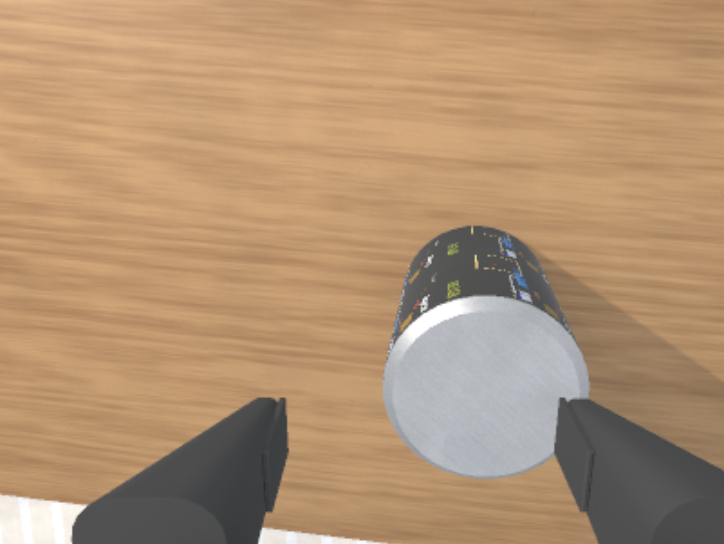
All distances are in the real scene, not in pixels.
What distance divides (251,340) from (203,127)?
11.9 centimetres

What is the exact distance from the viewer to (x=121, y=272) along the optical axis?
34.0cm

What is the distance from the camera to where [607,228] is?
0.294 m

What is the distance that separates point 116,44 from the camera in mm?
301

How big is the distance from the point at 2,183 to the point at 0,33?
77 mm

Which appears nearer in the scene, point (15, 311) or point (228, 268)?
point (228, 268)

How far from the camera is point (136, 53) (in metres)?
0.301

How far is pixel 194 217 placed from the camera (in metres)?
0.324

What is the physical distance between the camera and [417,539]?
36.9 cm

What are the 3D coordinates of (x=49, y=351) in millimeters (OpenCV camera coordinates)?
(-184, 47, 363)

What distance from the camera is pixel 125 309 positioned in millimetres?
347

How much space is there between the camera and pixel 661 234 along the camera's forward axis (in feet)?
0.954

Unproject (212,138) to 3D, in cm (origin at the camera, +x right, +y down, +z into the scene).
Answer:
(-7.6, -6.8, 30.9)

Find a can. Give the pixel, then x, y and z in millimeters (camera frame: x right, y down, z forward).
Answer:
[481, 356], at (41, 30, 206)

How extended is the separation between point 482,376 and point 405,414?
0.105 ft

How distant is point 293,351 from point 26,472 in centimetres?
20.1
